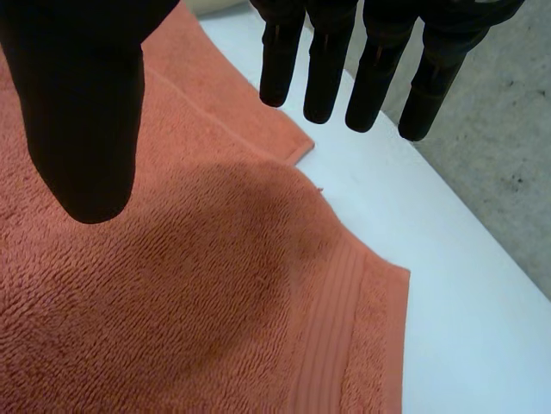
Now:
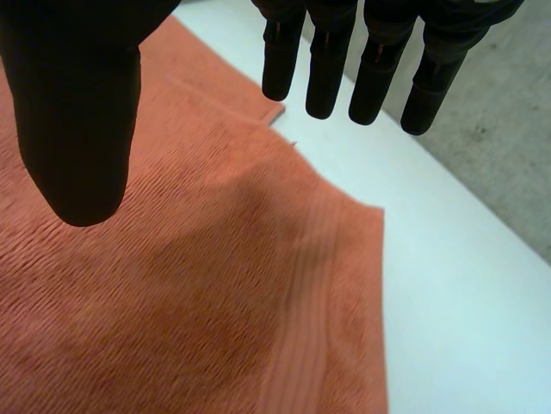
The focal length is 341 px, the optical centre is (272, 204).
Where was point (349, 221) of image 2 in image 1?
[371, 283]
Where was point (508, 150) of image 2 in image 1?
[546, 205]
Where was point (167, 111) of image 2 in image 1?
[185, 146]
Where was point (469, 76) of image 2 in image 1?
[511, 121]
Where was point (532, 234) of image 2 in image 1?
out of view
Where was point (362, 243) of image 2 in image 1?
[384, 313]
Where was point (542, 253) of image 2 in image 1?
out of view
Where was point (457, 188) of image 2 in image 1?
[486, 239]
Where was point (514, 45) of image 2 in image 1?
out of view
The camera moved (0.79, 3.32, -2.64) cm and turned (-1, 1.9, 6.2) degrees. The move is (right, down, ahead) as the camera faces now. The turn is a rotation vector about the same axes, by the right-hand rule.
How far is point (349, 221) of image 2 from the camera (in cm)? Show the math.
Same point in image 1: (371, 283)
Lens distortion: small
Corrected for the turn = (371, 283) rotated by (1, -1.9, -6.2) degrees = (366, 266)
Shift in y = 266 - 221 = 45 px
Pixels from centre = 266 - 204 = 62 px
Depth = (focal length · move down - pixels from centre · move ahead) / shift = (341 · 3.32 - 62 · (-2.64)) / 45 = (1132.12 - (-163.68)) / 45 = 1295.8 / 45 = 28.8 cm
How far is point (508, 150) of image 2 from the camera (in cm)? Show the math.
Same point in image 1: (546, 205)
Lens distortion: small
Corrected for the turn = (546, 205) rotated by (1, -1.9, -6.2) degrees = (526, 171)
Shift in y = 171 - 150 = 21 px
Pixels from centre = 171 - 204 = -33 px
Depth = (focal length · move down - pixels from centre · move ahead) / shift = (341 · 3.32 - (-33) · (-2.64)) / 21 = (1132.12 - 87.12) / 21 = 1045 / 21 = 49.8 cm
